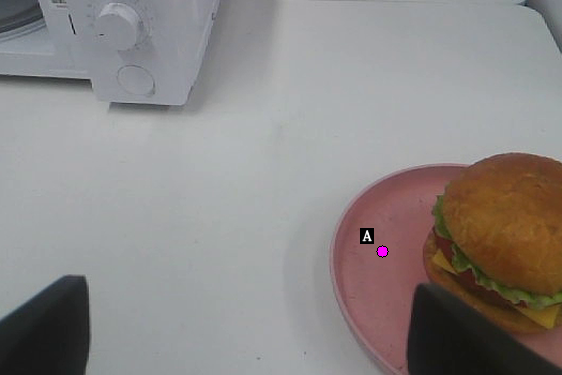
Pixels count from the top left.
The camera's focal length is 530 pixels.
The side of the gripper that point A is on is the right.
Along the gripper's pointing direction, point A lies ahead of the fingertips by 267 mm.
